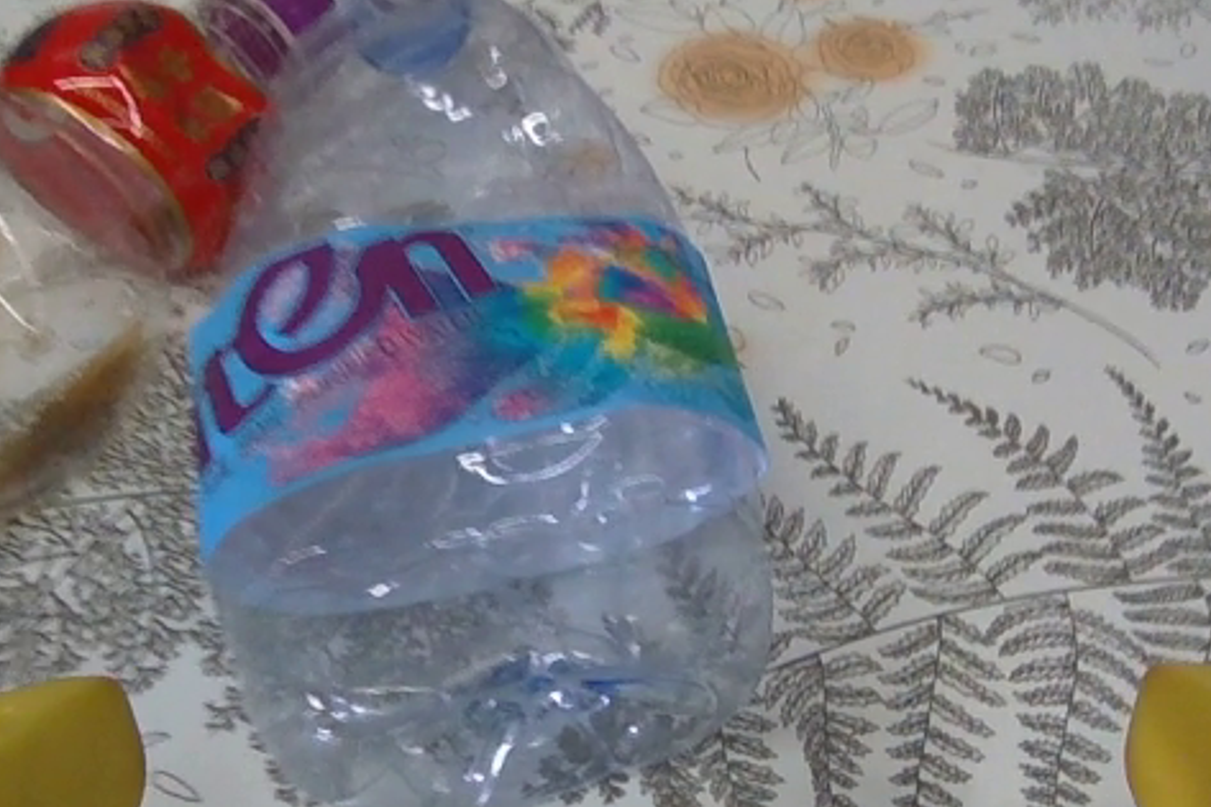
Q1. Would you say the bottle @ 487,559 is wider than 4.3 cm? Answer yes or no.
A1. yes

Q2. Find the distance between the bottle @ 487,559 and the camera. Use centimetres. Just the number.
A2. 13.7

